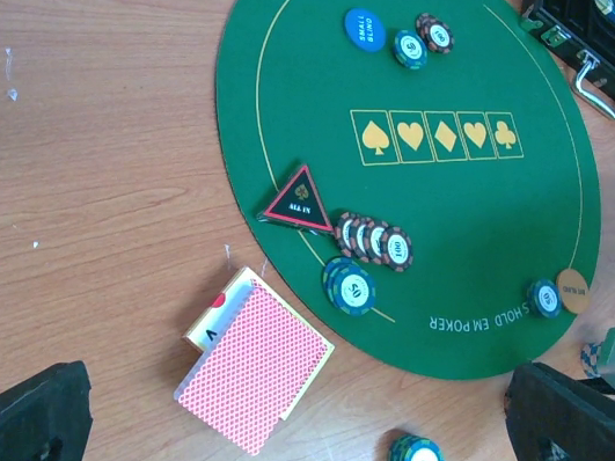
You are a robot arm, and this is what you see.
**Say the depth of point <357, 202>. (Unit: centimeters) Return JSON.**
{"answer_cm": 40.6}

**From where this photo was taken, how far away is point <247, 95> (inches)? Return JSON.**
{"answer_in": 15.0}

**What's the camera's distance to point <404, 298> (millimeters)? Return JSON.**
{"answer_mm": 404}

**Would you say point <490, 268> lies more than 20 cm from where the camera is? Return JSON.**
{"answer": true}

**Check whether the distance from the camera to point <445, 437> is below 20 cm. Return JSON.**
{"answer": false}

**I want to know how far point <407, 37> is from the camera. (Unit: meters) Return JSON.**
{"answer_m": 0.464}

